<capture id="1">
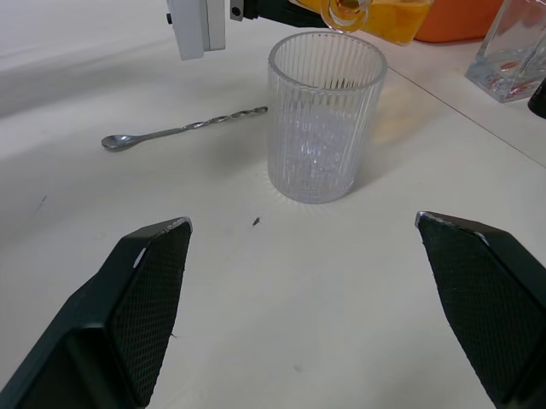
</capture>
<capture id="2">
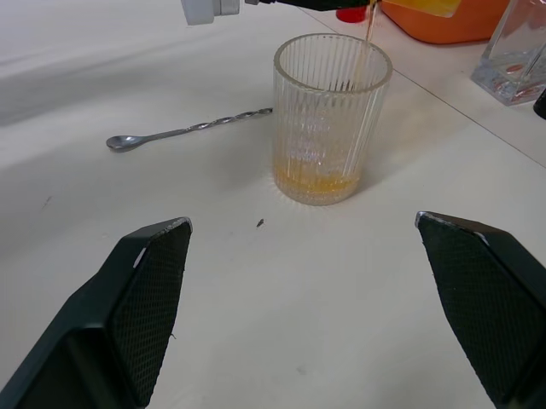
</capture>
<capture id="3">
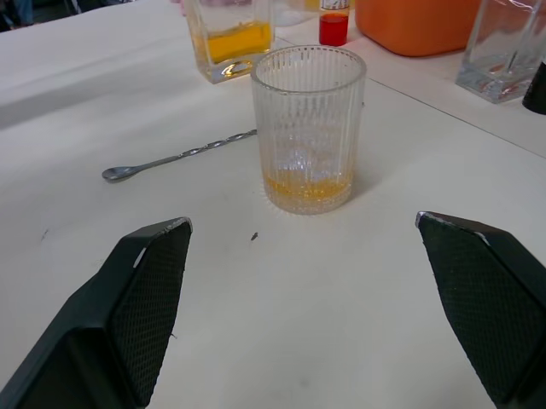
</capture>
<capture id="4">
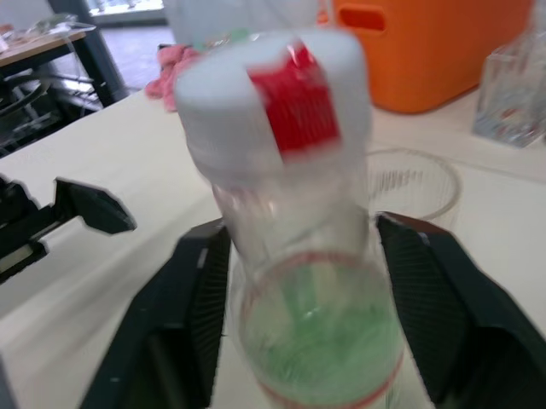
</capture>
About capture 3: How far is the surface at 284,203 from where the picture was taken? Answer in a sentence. The distance from the camera to the surface at 284,203 comes out to 24.1 cm.
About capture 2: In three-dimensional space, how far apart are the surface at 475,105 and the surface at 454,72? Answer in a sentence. Measured in 3D, the distance from the surface at 475,105 to the surface at 454,72 is 5.8 cm.
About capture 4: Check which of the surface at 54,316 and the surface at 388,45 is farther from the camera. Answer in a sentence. Between the surface at 54,316 and the surface at 388,45, the one lying at greater depth is the surface at 388,45.
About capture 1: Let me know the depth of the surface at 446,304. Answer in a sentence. The camera is separated from the surface at 446,304 by 8.8 cm.
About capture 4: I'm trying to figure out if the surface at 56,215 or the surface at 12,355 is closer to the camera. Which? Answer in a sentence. Of the surface at 56,215 and the surface at 12,355, the one in front from the camera's view is the surface at 56,215.
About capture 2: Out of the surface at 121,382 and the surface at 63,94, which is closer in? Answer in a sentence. The surface at 121,382 and the surface at 63,94 differ in depth, and the closer of them is the surface at 121,382.
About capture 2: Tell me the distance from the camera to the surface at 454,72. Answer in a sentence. The depth of the surface at 454,72 is 36.2 cm.
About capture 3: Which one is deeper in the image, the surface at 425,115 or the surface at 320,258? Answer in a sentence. Between the surface at 320,258 and the surface at 425,115, the one lying at greater depth is the surface at 425,115.
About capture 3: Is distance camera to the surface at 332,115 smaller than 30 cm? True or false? True
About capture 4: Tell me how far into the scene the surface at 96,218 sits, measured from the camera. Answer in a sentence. From where the picture was taken, the surface at 96,218 is about 20.2 cm away.
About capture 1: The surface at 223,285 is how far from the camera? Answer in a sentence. Looking through the camera, the surface at 223,285 is about 20.2 cm away.
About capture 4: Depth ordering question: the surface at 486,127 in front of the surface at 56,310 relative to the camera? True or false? False
